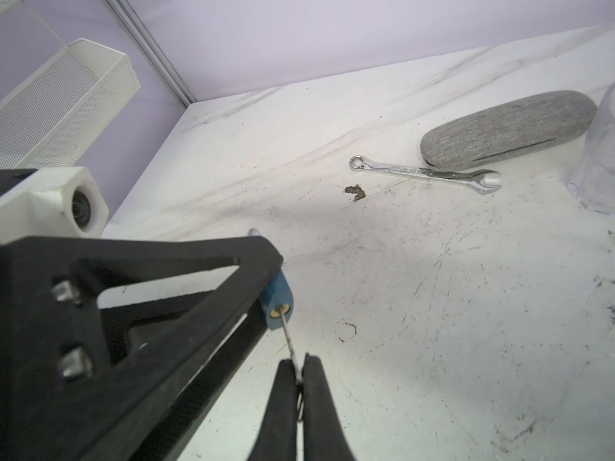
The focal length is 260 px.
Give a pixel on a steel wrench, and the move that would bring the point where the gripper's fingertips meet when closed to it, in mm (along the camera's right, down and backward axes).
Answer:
[424, 174], offset (149, -114, -231)

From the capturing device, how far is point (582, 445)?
0.19 meters

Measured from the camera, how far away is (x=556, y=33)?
37.0cm

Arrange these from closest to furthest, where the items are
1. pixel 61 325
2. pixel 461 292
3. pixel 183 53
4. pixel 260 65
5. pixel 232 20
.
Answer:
pixel 61 325
pixel 461 292
pixel 232 20
pixel 260 65
pixel 183 53

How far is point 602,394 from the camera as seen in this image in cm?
19.4

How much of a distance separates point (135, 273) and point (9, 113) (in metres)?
0.58

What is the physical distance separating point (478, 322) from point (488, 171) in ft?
0.52

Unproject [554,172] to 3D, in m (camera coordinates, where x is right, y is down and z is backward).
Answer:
(0.257, -0.057, -0.280)

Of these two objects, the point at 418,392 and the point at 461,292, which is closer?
the point at 418,392

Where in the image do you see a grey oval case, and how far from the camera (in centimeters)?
(507, 128), 28.0 centimeters

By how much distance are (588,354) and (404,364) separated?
5.15 inches

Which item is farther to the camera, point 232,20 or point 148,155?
point 148,155

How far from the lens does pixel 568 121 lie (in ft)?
0.87

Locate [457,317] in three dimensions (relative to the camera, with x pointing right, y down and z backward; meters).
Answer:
(0.137, 0.075, -0.245)

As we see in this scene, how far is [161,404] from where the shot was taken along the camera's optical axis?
0.206 feet

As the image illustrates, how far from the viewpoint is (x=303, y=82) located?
54.7 centimetres

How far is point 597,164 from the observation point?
22.1 centimetres

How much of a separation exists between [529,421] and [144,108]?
828mm

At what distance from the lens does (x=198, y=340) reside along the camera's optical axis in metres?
0.07

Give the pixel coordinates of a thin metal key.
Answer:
(289, 339)
